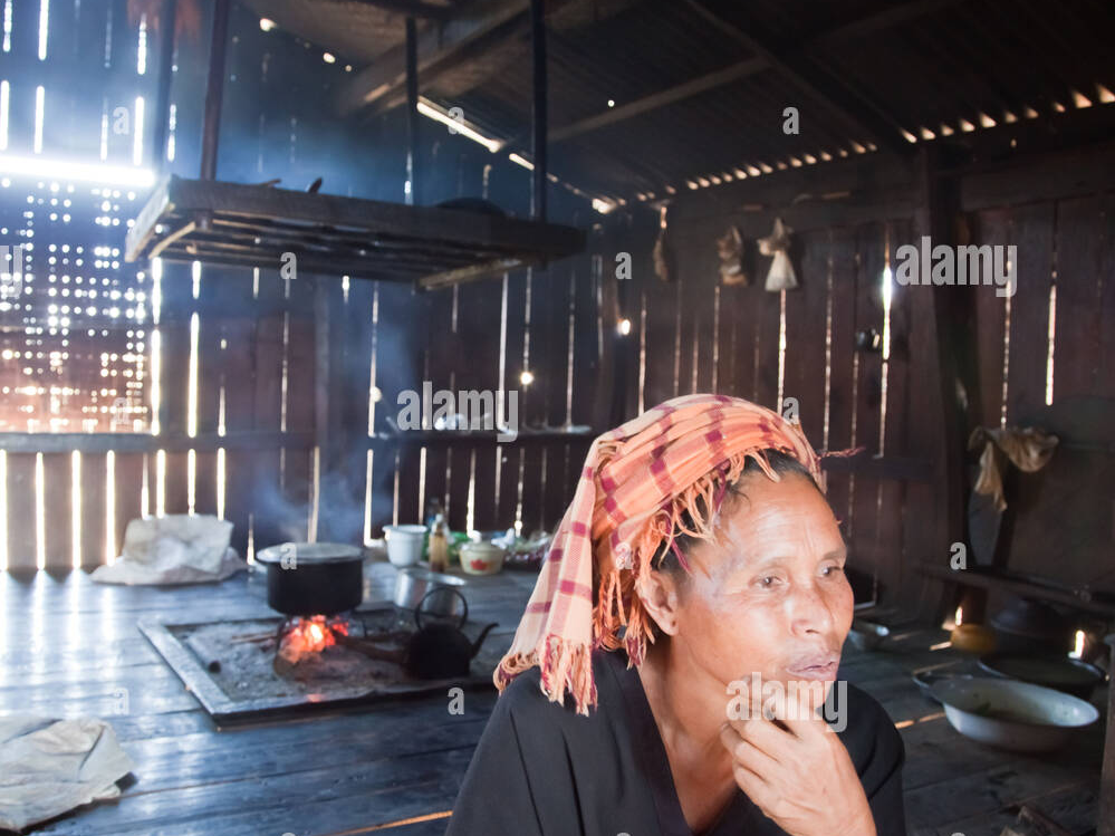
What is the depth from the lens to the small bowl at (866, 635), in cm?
608.2
